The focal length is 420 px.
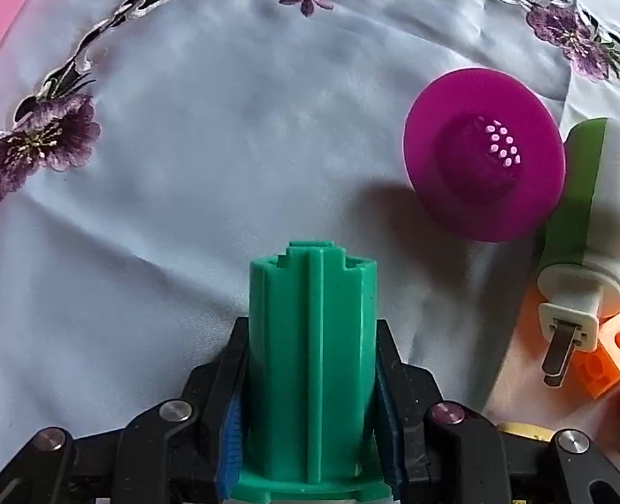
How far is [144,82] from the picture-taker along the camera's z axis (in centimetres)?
15.6

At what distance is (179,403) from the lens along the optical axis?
0.08 metres

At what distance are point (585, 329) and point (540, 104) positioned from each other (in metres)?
0.07

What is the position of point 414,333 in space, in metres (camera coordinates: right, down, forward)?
(0.033, 0.026, 0.129)

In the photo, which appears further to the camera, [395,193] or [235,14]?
[235,14]

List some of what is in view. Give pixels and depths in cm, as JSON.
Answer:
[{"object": "white embroidered floral tablecloth", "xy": [189, 154], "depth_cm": 14.6}]

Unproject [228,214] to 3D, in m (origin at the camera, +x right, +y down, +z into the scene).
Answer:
(-0.027, -0.012, 0.139)

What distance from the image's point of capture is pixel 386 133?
0.503ft

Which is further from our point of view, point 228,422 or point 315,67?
point 315,67

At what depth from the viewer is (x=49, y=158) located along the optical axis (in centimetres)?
14.2

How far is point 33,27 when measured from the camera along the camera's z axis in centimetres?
17.5

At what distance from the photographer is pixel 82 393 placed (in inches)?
4.54

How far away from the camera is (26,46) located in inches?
6.73

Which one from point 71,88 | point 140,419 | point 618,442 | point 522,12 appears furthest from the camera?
point 522,12

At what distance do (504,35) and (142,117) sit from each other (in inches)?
6.97

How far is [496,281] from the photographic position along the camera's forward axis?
0.14 m

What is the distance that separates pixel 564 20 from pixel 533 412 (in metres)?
0.21

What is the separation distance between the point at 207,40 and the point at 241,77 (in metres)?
0.03
